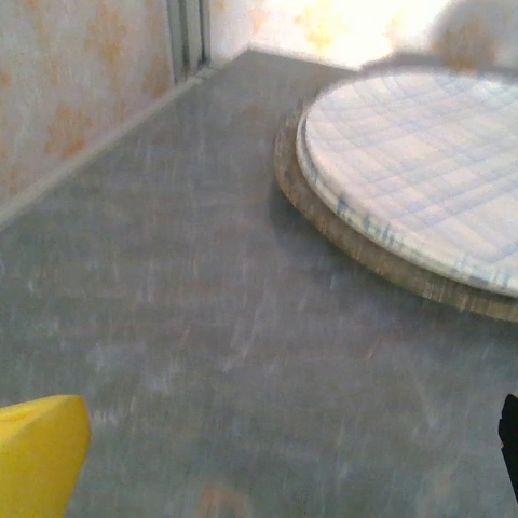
**I'm aiming for the plaid plate at 473,183: left or right from here?**
Right

**How far would the fingers have to move in a straight line to touch the brown-rimmed plate at 376,257 (mm)?**
123 millimetres

**If the hand keeps moving straight where it points, how far until the fingertips are level with the plaid plate at 473,183 (mm)?**
179 millimetres

**What vertical jog, in the gripper's own frame, puts the fingertips in line with the plaid plate at 473,183 (mm)?**
Up: 3 millimetres

